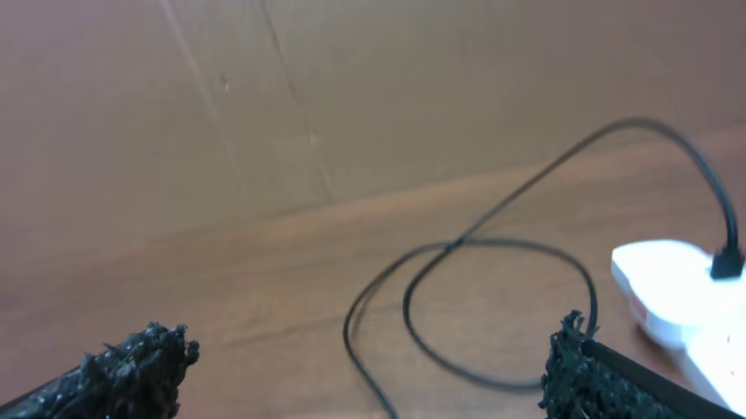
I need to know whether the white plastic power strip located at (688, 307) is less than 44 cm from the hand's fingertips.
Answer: Yep.
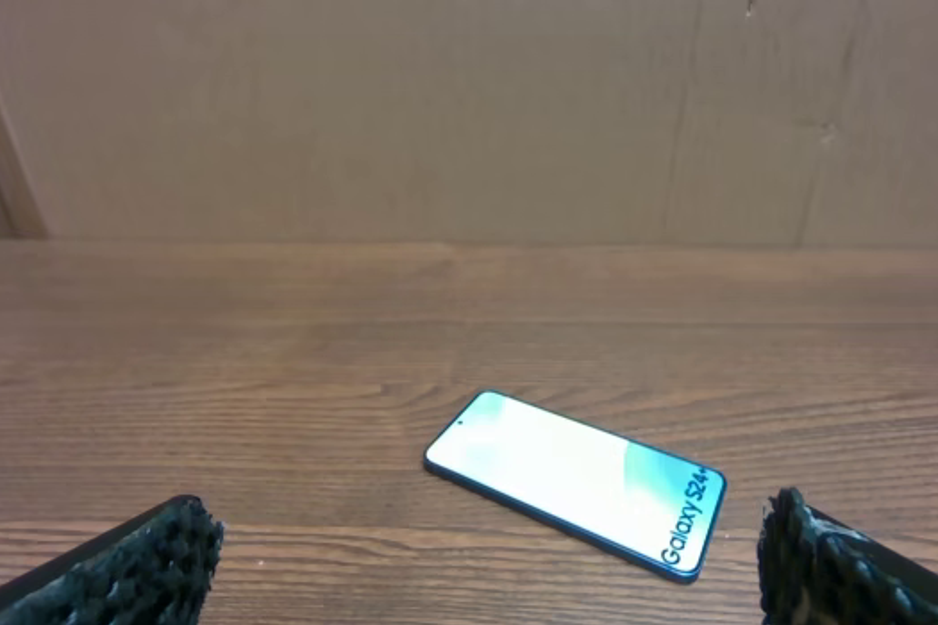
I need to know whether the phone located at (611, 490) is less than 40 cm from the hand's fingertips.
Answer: Yep.
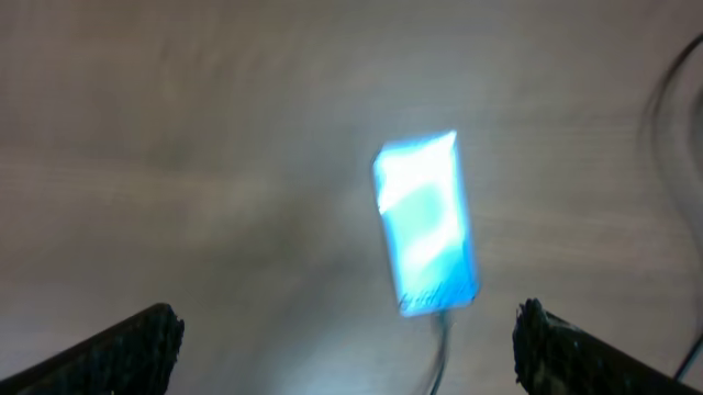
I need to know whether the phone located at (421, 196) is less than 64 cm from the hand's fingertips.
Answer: Yep.
